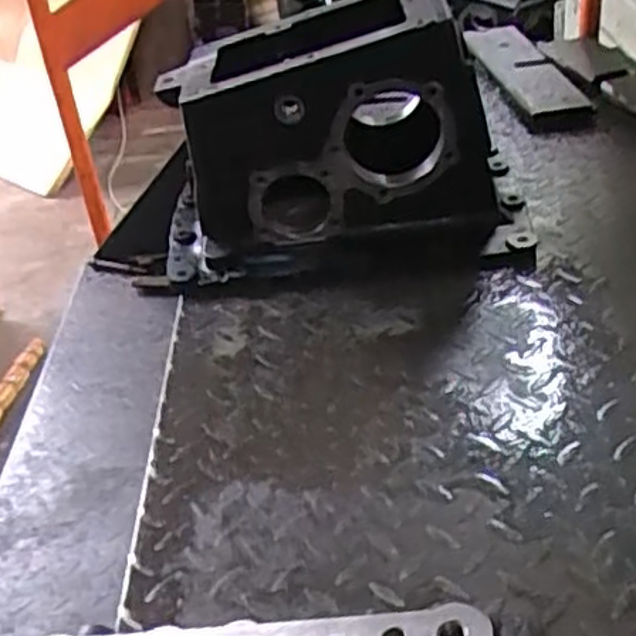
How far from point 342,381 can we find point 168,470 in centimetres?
16.5

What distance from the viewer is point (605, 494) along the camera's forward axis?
61.3 centimetres

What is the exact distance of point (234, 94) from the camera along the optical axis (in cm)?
82.8

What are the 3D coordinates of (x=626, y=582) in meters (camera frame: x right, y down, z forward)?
(0.196, 0.168, 0.555)

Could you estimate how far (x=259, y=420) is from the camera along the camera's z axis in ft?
2.359

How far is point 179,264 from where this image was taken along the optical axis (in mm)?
885

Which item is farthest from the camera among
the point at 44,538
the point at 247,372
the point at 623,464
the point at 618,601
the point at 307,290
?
the point at 44,538

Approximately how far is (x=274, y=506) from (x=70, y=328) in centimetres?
81.3

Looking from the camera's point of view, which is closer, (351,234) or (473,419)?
(473,419)

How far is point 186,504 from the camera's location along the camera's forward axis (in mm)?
653

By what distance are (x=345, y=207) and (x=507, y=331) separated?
0.214m

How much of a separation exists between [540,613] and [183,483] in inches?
10.97

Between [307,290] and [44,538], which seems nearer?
[307,290]

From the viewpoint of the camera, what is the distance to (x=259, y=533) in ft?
2.027

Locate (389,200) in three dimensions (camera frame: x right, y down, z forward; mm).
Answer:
(72, -118, 871)

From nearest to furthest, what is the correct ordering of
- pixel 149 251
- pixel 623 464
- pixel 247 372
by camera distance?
pixel 623 464 → pixel 247 372 → pixel 149 251

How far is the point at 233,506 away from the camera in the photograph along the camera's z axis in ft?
2.107

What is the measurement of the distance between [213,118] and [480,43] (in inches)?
22.31

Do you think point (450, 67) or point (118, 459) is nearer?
point (450, 67)

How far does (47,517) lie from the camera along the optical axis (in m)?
1.045

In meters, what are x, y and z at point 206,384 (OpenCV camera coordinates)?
(-0.097, 0.057, 0.757)

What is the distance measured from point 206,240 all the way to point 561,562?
1.577 feet

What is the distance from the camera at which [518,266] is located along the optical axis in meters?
0.848
